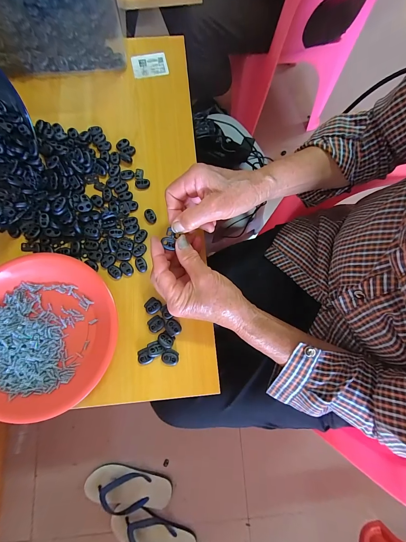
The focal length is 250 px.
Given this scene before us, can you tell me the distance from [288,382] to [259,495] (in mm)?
652

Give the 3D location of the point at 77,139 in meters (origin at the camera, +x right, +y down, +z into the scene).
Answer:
(-0.191, -0.201, 0.383)

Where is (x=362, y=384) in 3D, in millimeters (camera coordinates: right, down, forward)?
(187, 133, 293)

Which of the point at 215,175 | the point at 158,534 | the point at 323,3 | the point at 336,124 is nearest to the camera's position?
the point at 215,175

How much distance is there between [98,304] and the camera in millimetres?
334

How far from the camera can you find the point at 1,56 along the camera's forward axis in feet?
1.297

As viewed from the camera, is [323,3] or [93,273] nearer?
[93,273]

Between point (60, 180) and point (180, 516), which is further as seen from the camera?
point (180, 516)

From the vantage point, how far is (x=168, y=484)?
701 millimetres

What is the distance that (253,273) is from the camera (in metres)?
0.414

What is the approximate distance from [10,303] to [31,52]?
0.401 m

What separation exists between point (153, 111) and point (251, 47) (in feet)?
1.439

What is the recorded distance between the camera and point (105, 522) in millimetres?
687

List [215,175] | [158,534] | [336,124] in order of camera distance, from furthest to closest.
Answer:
[158,534]
[336,124]
[215,175]

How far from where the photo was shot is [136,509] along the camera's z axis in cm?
67.0

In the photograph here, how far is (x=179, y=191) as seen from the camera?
0.957 ft

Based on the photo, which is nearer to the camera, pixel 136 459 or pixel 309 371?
pixel 309 371

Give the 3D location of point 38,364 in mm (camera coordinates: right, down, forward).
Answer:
(-204, 116, 311)

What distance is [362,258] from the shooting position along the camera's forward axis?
30.1cm

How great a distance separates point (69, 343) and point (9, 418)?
0.095m

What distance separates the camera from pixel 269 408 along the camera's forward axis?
15.39 inches

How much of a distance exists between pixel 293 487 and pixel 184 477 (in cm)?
31.8

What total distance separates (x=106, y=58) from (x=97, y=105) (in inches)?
3.58
